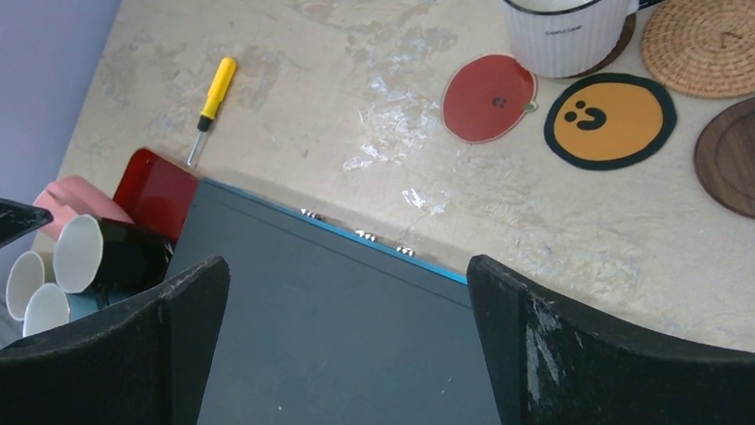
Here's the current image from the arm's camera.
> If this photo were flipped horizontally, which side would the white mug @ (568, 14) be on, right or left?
left
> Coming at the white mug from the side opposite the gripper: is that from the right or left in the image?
right
